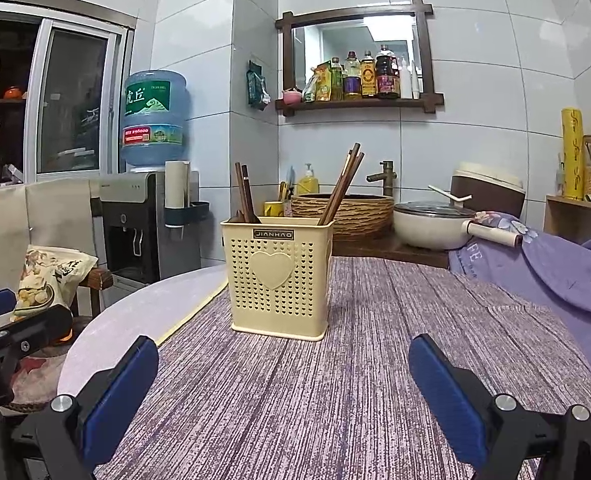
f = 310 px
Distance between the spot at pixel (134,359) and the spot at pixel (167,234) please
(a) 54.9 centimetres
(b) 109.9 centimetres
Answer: (b) 109.9 centimetres
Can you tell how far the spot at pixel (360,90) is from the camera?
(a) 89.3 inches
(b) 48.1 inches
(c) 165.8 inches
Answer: (b) 48.1 inches
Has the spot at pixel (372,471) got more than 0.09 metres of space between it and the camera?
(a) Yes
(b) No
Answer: (a) Yes
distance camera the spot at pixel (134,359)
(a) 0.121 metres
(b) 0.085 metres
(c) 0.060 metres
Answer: (b) 0.085 metres
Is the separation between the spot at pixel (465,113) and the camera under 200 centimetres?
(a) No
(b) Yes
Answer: (b) Yes
